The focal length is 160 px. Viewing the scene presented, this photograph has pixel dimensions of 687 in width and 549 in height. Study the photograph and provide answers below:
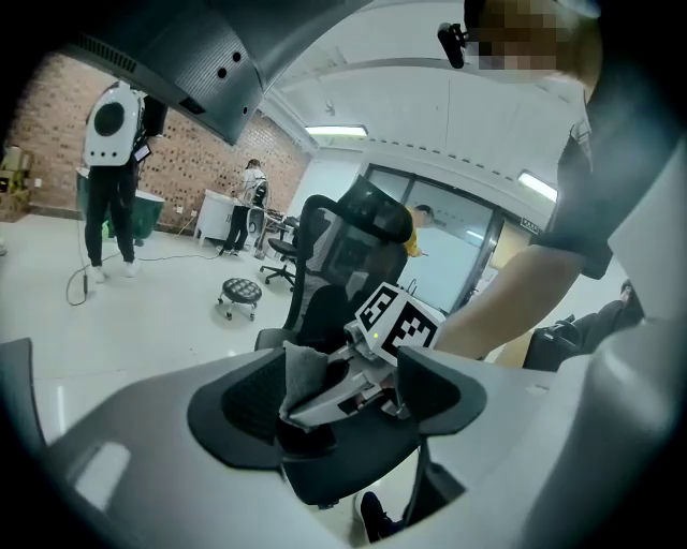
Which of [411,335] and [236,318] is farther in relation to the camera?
[236,318]

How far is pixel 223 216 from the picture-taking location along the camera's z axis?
87.72 inches

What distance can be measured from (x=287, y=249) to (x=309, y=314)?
1812mm

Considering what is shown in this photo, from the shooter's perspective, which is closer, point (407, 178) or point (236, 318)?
point (236, 318)

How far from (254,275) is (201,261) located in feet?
2.494

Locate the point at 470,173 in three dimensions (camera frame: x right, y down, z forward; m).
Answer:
(2.091, -1.620, 2.005)

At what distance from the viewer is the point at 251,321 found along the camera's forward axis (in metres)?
1.312

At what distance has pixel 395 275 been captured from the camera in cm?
73.9

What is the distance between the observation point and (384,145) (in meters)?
2.635

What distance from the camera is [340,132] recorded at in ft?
7.054

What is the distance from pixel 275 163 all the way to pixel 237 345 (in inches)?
134.61

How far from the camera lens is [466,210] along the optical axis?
2437 mm

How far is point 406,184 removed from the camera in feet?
9.652

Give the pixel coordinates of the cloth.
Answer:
[303,369]

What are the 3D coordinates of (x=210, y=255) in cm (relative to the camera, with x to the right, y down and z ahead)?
(-193.3, -23.4, 198.8)

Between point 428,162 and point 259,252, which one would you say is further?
point 259,252

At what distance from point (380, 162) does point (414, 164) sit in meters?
0.737

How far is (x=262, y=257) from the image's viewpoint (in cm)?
287.4
